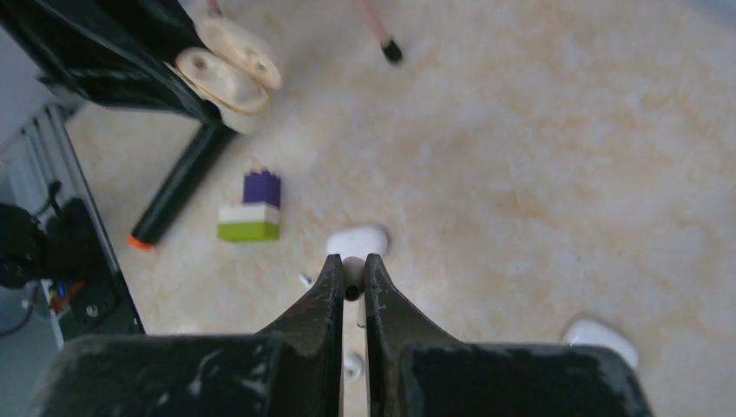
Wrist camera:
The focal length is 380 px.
Q1. Hey, how wide's the charging case?
A1. approximately 53 millimeters

Q2. distance from camera to the charging case?
A2. approximately 192 millimeters

